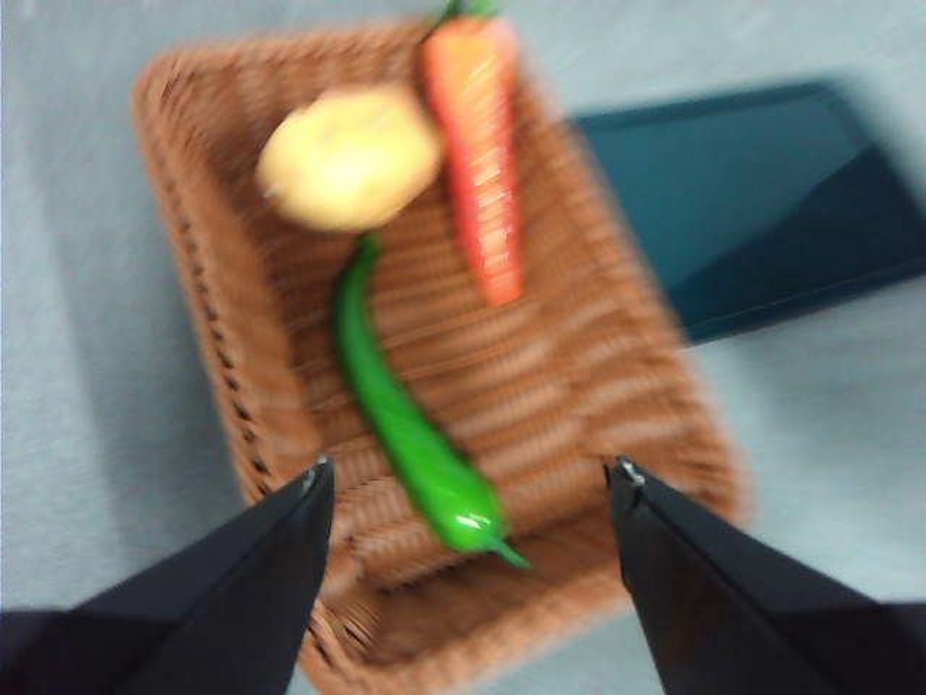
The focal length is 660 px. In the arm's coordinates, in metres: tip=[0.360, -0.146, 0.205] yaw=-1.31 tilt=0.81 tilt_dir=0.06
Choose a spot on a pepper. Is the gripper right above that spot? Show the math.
Pepper: pixel (460, 507)
Where the gripper would land: (396, 576)
Error right in the image ≈ 0.022 m
Error up in the image ≈ 0.024 m
Image right, in the arm's axes = (cos(yaw), sin(yaw)) = (cos(-1.31), sin(-1.31)) = (0.258, -0.966)
Image up, in the arm's axes = (-sin(yaw), cos(yaw)) = (0.966, 0.258)
Move = error right × image right + error up × image up = 0.022 × (0.258, -0.966) + 0.024 × (0.966, 0.258) = (0.029, -0.015) m
Target = tip + move = (0.360, -0.146) + (0.029, -0.015) = (0.389, -0.161) m
Distance to move = √(0.029² + (-0.015)²) = 0.033 m
Lined up (within 0.02 m)? 0.033 ≥ 0.02, so no
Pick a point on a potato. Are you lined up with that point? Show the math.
Potato: pixel (355, 155)
Where the gripper would land: (396, 576)
Error right in the image ≈ -0.032 m
Error up in the image ≈ 0.176 m
Image right, in the arm's axes = (cos(yaw), sin(yaw)) = (cos(-1.31), sin(-1.31)) = (0.258, -0.966)
Image up, in the arm's axes = (-sin(yaw), cos(yaw)) = (0.966, 0.258)
Move = error right × image right + error up × image up = -0.032 × (0.258, -0.966) + 0.176 × (0.966, 0.258) = (0.162, 0.076) m
Target = tip + move = (0.360, -0.146) + (0.162, 0.076) = (0.522, -0.070) m
Distance to move = √(0.162² + 0.076²) = 0.179 m
Lined up (within 0.02 m)? 0.179 ≥ 0.02, so no
